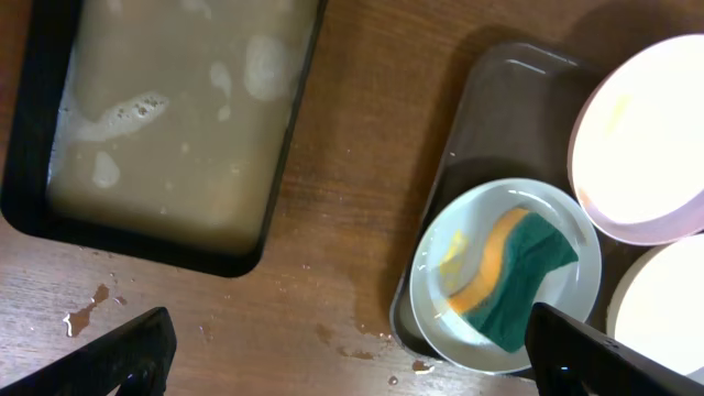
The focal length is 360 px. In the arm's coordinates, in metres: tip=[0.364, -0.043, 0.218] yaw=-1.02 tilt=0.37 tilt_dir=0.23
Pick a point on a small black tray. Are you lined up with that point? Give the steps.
Small black tray: pixel (55, 21)
Spot straight below the gripper: (320, 208)
Offset right in the picture: about -0.190 m
Offset up in the picture: about 0.139 m
Picture right, in the arm's axes = (cos(yaw), sin(yaw)) = (cos(-1.02), sin(-1.02)) = (0.523, -0.852)
Picture up, in the arm's axes = (-sin(yaw), cos(yaw)) = (0.852, 0.523)
Move = offset right * picture right + offset up * picture up = -0.190 * (0.523, -0.852) + 0.139 * (0.852, 0.523) = (0.019, 0.235) m
Goal = tip + move = (0.364, -0.043) + (0.019, 0.235) = (0.383, 0.192) m
Length of the move = sqrt(0.019^2 + 0.235^2) = 0.236 m
Lined up (within 0.02 m)? 0.236 >= 0.02, so no
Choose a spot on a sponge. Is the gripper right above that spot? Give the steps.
Sponge: pixel (529, 249)
Spot straight below the gripper: (320, 208)
Offset right in the picture: about 0.183 m
Offset up in the picture: about -0.033 m
Picture right, in the arm's axes = (cos(yaw), sin(yaw)) = (cos(-1.02), sin(-1.02)) = (0.523, -0.852)
Picture up, in the arm's axes = (-sin(yaw), cos(yaw)) = (0.852, 0.523)
Move = offset right * picture right + offset up * picture up = 0.183 * (0.523, -0.852) + (-0.033) * (0.852, 0.523) = (0.068, -0.173) m
Goal = tip + move = (0.364, -0.043) + (0.068, -0.173) = (0.432, -0.216) m
Length of the move = sqrt(0.068^2 + (-0.173)^2) = 0.186 m
Lined up (within 0.02 m)? 0.186 >= 0.02, so no
